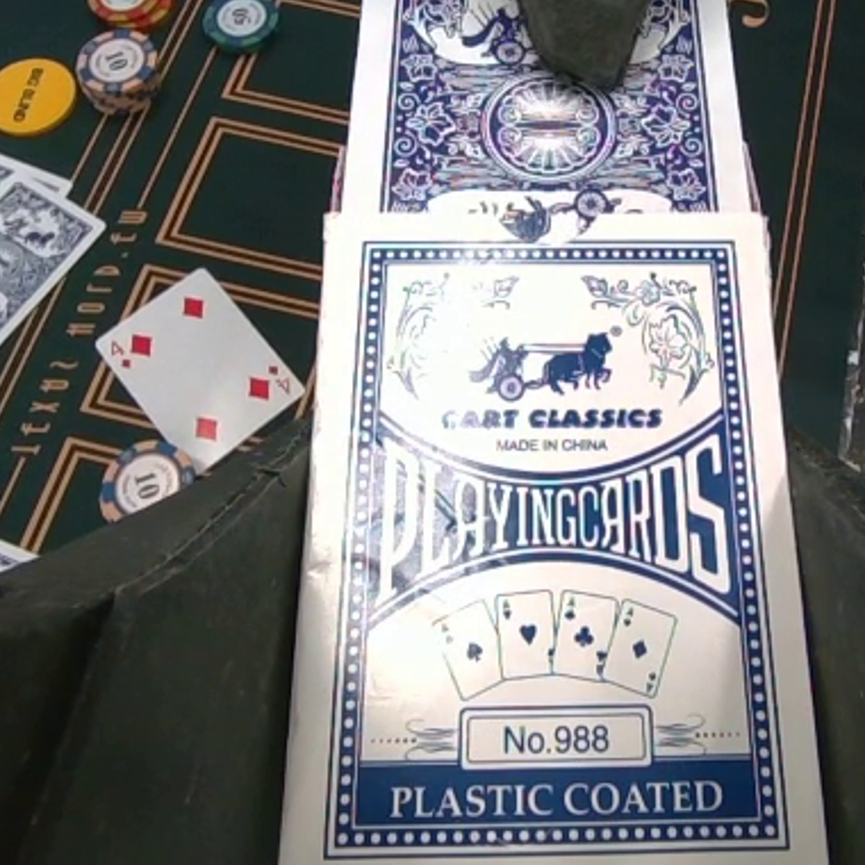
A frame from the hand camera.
Prompt: Along the gripper's pointing direction, would the thin playing card located at 185,353 lie beyond a 400 mm advance?
A) No
B) Yes
Response: A

